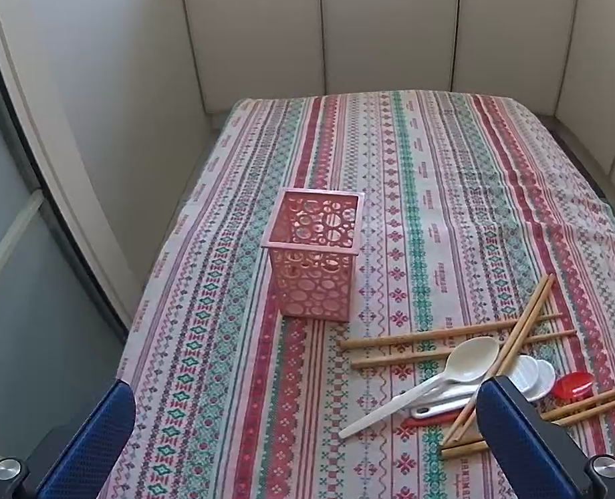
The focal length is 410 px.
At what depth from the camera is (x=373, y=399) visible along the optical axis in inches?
13.07

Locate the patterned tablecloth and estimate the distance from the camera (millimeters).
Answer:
(411, 167), 582 millimeters

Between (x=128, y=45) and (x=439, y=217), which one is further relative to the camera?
(x=128, y=45)

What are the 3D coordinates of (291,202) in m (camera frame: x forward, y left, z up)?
(0.384, 0.015, 0.044)

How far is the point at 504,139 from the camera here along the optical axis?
2.068 ft

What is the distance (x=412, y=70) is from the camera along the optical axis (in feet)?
3.81

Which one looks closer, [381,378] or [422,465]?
[422,465]

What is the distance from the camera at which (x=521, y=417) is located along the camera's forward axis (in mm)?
84

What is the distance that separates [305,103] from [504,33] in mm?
780

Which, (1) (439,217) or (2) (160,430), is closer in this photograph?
(2) (160,430)

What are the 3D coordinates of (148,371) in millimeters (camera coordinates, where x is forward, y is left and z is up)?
(357, 150, -115)

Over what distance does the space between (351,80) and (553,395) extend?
1112 millimetres

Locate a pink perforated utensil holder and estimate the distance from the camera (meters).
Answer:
(315, 254), 0.328 meters

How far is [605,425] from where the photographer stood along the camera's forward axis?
0.28m

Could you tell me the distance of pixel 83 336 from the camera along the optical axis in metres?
0.47

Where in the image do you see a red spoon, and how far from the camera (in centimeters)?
(572, 387), 30.9 centimeters

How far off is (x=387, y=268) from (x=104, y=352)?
0.40 m

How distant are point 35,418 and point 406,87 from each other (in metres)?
1.26

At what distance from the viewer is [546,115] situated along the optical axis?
48.12 inches

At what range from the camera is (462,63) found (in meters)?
1.13
